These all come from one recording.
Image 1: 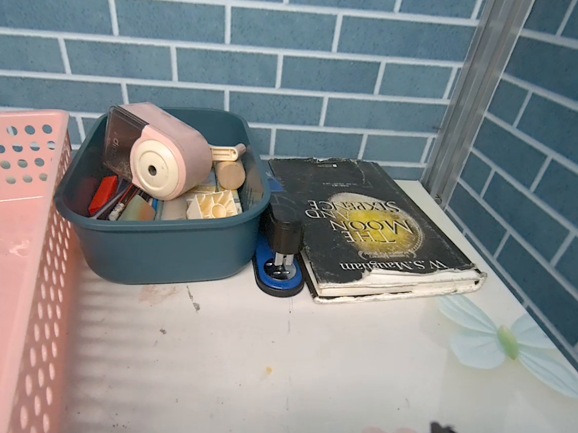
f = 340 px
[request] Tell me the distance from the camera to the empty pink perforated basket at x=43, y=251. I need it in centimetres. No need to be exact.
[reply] 17 cm
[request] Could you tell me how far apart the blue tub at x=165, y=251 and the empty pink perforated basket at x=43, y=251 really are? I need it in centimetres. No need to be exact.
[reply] 9 cm
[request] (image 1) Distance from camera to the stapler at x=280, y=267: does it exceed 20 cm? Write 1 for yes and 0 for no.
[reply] 1
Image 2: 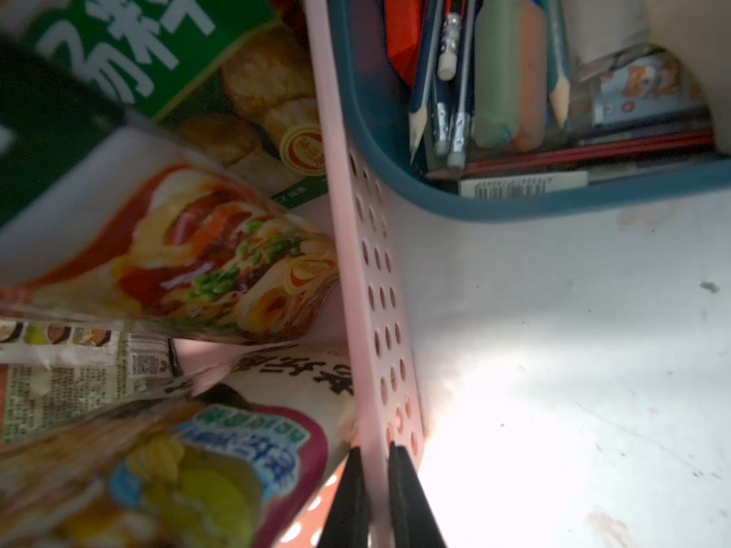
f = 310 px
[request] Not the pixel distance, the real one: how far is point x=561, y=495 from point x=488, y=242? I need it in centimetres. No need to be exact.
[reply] 11 cm
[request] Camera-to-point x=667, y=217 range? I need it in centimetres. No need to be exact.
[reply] 12 cm
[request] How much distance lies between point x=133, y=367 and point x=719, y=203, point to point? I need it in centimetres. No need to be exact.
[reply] 27 cm
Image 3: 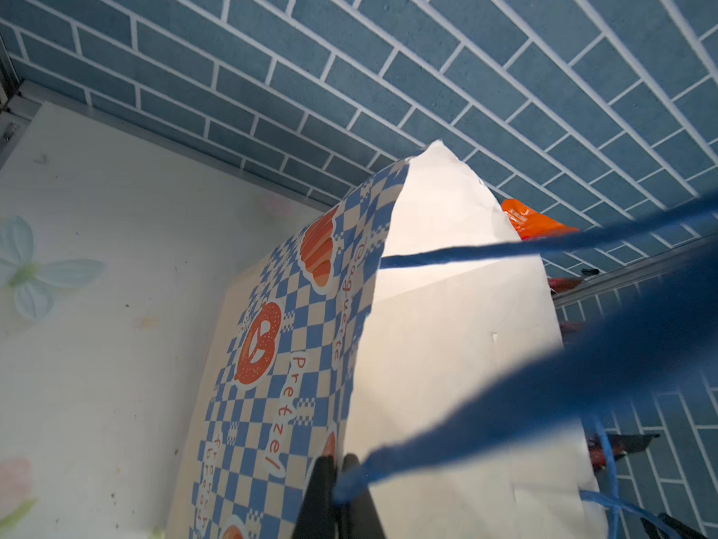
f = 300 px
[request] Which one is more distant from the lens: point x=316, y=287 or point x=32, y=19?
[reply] Point x=32, y=19
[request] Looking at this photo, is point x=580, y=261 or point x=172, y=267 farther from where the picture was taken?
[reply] Point x=580, y=261
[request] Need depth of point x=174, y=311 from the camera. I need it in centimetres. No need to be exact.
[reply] 36 cm
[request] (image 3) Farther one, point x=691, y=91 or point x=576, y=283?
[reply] Point x=576, y=283
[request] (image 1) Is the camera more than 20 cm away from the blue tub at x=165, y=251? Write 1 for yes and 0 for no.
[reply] 1
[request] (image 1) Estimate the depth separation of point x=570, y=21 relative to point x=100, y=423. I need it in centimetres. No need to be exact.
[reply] 21 cm
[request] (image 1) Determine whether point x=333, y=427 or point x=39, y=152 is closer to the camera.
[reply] Point x=333, y=427
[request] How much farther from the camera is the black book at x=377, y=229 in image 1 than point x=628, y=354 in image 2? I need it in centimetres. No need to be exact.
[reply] 23 cm
